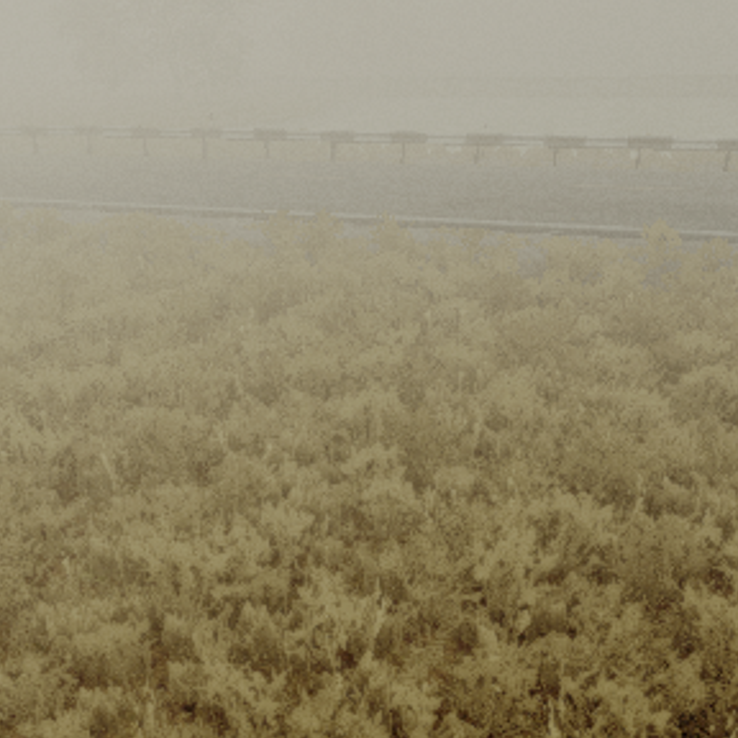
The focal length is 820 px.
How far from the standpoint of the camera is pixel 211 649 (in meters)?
4.60

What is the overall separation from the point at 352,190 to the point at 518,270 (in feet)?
20.7

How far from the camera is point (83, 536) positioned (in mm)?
6145

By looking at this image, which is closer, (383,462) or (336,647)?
(336,647)

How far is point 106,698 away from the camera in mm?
4464

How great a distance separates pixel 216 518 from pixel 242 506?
0.40 m

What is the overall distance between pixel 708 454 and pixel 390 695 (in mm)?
4024

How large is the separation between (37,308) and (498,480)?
6.74 meters

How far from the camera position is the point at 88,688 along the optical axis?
4788mm

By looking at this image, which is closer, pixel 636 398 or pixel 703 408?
pixel 636 398

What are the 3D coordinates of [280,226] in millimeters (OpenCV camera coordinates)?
(-1662, -2519, 14888)

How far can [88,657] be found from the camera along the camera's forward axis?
4851 millimetres

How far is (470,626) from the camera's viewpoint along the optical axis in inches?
211

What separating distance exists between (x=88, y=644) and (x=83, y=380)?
3.90 metres

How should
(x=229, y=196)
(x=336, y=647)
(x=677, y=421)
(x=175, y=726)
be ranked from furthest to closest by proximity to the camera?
(x=229, y=196), (x=677, y=421), (x=336, y=647), (x=175, y=726)

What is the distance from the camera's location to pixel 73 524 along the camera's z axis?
6.44 metres

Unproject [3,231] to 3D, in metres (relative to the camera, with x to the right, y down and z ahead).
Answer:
(-7.32, -2.73, 15.83)

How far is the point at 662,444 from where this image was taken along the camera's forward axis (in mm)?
7317

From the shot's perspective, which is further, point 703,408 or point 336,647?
point 703,408

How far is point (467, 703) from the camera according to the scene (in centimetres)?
460

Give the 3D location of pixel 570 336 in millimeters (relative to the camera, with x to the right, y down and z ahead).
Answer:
(2216, -329, 9739)

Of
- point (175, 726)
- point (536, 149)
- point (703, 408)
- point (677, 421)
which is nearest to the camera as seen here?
point (175, 726)
